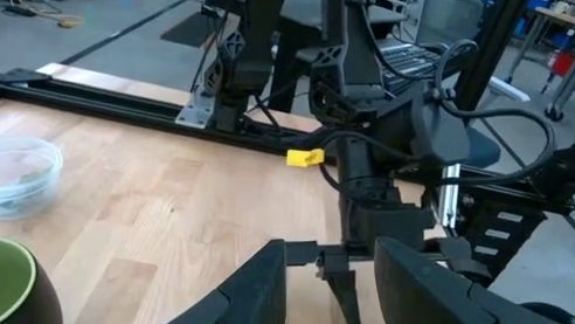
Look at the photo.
Prompt: For this image, is point (140, 185) less than 1 ft away from the camera? Answer yes or no.
Response: no

Prompt: which of point (568, 67) and point (14, 25) does the camera see from farther away
Response: point (568, 67)

Prompt: Tell me how far into the scene point (110, 22) sits, measured from the camera. Use feet.
Response: 12.9 ft

Prompt: Note to self: check how much farther point (172, 82) is from the camera than point (257, 264). Use feet.
Response: 9.4 ft

Prompt: Estimate the camera's range to point (466, 192). Use feet.
Response: 2.2 ft

Prompt: Determine the distance from point (172, 82) to point (257, 264). Use feet.
Response: 10.0 ft

Prompt: Calculate the distance from point (466, 192) to point (568, 67). Use feet.
Response: 15.4 ft

